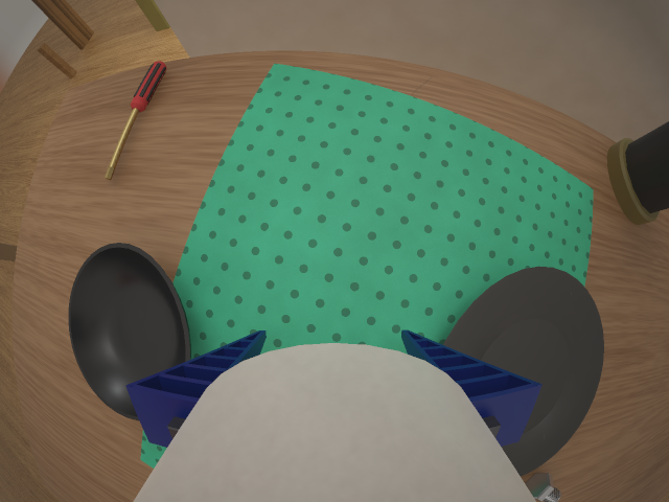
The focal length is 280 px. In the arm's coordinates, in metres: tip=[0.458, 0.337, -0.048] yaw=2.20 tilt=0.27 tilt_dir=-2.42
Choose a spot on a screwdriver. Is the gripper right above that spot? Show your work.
Screwdriver: at (137, 108)
Going straight down, the gripper lands at: (334, 329)
Error right in the picture ≈ -0.169 m
Error up in the picture ≈ 0.172 m
Picture right, in the arm's axes = (cos(yaw), sin(yaw)) = (cos(2.20), sin(2.20)) = (-0.589, 0.808)
Picture up, in the arm's axes = (-sin(yaw), cos(yaw)) = (-0.808, -0.589)
Move = error right · picture right + error up · picture up = -0.169 · (-0.589, 0.808) + 0.172 · (-0.808, -0.589) = (-0.039, -0.238) m
Goal = tip + move = (0.458, 0.337) + (-0.039, -0.238) = (0.419, 0.099) m
Distance to move = √((-0.039)² + (-0.238)²) = 0.241 m
Lined up (within 0.02 m)? 0.241 ≥ 0.02, so no
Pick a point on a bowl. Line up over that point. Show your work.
Bowl: at (124, 322)
Going straight down, the gripper lands at: (334, 329)
Error right in the picture ≈ -0.155 m
Error up in the picture ≈ -0.005 m, ignoring height (the point only appears above the landing spot because of the viewpoint)
Picture right, in the arm's axes = (cos(yaw), sin(yaw)) = (cos(2.20), sin(2.20)) = (-0.589, 0.808)
Picture up, in the arm's axes = (-sin(yaw), cos(yaw)) = (-0.808, -0.589)
Move = error right · picture right + error up · picture up = -0.155 · (-0.589, 0.808) + (-0.005) · (-0.808, -0.589) = (0.095, -0.122) m
Goal = tip + move = (0.458, 0.337) + (0.095, -0.122) = (0.553, 0.215) m
Distance to move = √(0.095² + (-0.122)²) = 0.155 m
Already lined up (within 0.02 m)? 0.155 ≥ 0.02, so no
